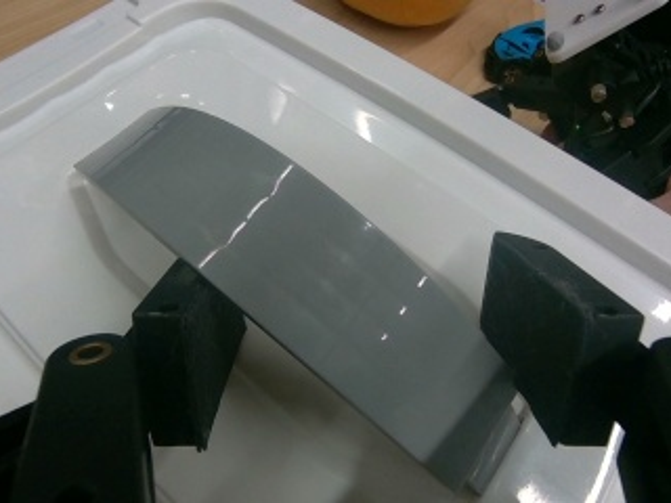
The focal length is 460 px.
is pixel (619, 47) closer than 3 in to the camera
no
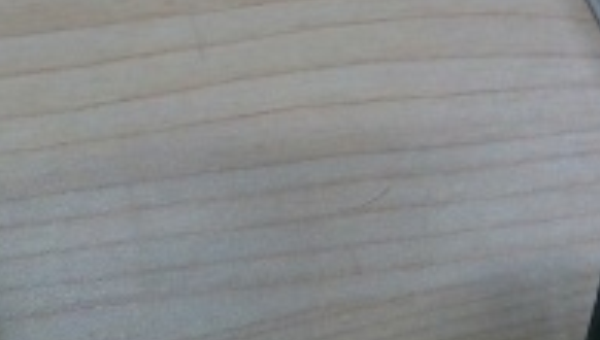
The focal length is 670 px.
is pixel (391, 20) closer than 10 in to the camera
yes
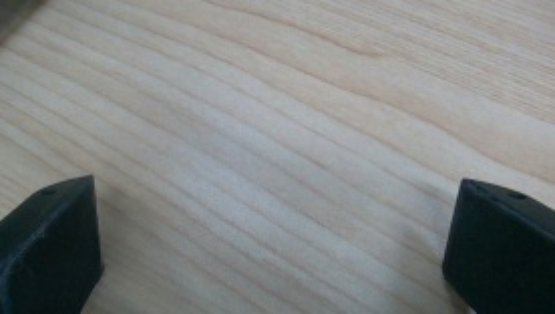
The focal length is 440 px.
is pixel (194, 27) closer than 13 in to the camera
yes
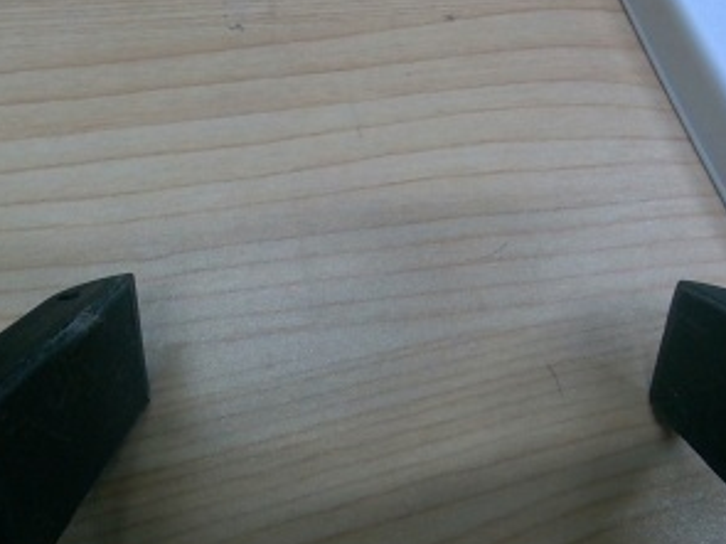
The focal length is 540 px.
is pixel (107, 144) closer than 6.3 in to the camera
yes
